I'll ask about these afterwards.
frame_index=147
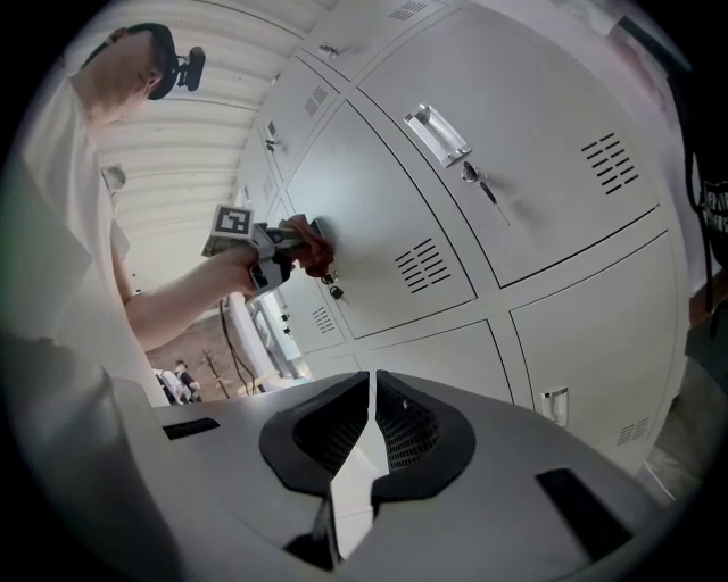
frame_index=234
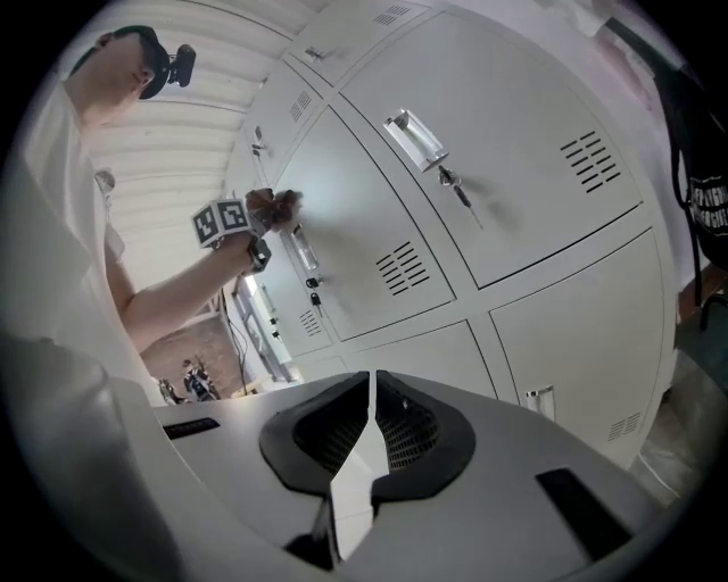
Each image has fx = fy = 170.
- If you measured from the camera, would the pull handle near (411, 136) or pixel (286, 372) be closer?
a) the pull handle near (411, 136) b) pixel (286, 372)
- a) the pull handle near (411, 136)
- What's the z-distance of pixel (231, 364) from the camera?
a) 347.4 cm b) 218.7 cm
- a) 347.4 cm
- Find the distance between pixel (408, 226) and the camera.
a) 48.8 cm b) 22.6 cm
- b) 22.6 cm
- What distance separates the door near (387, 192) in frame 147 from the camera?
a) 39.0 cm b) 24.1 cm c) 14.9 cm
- b) 24.1 cm
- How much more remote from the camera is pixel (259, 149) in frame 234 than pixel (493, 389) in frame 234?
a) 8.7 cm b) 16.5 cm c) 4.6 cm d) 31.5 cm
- b) 16.5 cm
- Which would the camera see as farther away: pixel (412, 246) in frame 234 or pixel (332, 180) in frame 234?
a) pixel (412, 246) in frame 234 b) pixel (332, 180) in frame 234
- b) pixel (332, 180) in frame 234
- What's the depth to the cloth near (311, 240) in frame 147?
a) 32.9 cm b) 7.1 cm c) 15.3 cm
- a) 32.9 cm
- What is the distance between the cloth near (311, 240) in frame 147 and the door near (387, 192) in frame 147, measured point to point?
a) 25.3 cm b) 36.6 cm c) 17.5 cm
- c) 17.5 cm
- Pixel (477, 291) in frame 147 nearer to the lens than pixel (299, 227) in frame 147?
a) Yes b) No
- a) Yes
